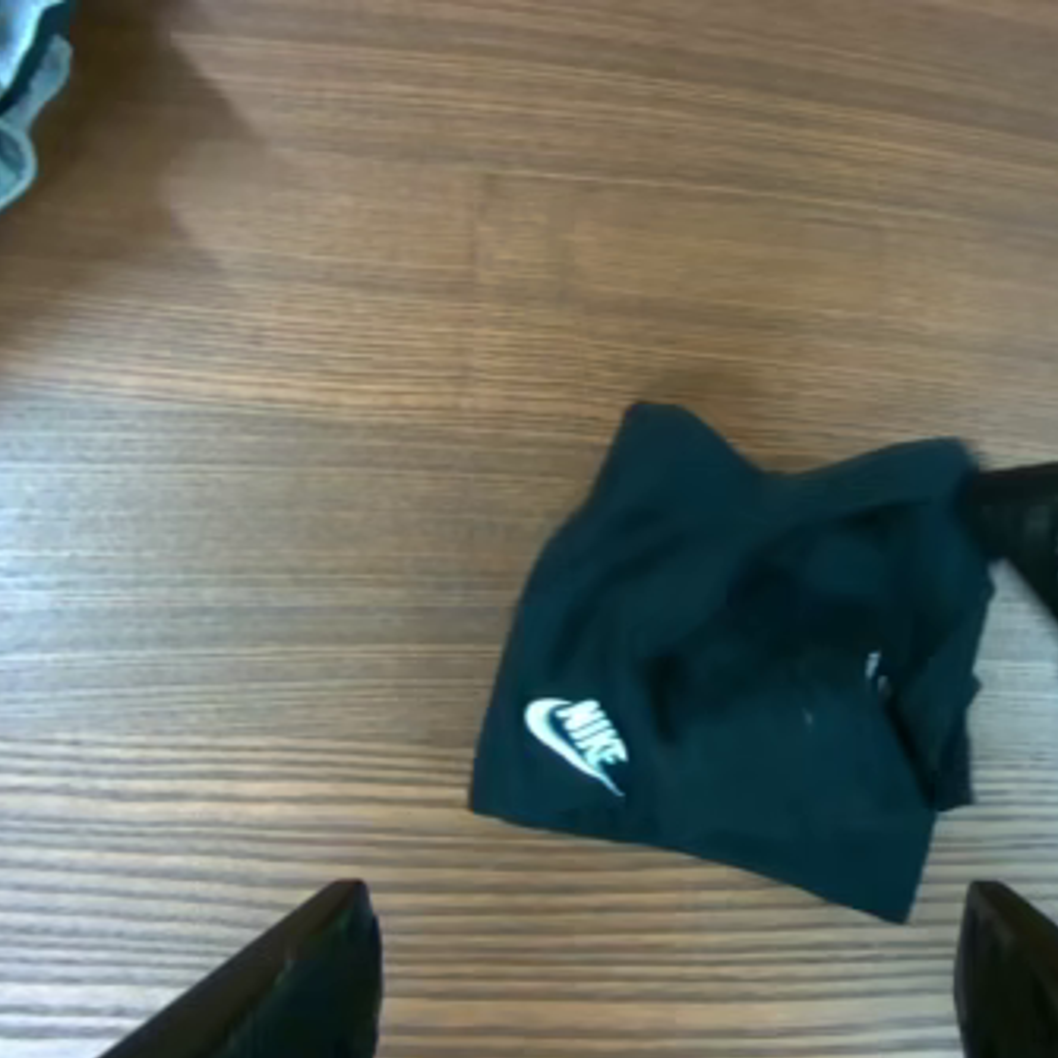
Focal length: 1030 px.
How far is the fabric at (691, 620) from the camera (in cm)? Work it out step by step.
True size ~ 18.3 cm
Edge pixels: (531, 579), (974, 694)
Size in pixels = sqrt((974 - 531)**2 + (694 - 579)**2) = 458 px
Depth = focal length * true size / size in pixels = 1030 * 18.3 / 458 = 41.2 cm
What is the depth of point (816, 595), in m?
0.397
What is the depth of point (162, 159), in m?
0.368
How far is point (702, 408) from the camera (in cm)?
41.1
